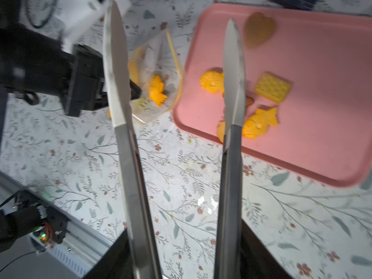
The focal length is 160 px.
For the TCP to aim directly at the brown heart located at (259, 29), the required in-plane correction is 11.2 cm to the right and 12.2 cm up.
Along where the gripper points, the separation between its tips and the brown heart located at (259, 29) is 24.0 cm.
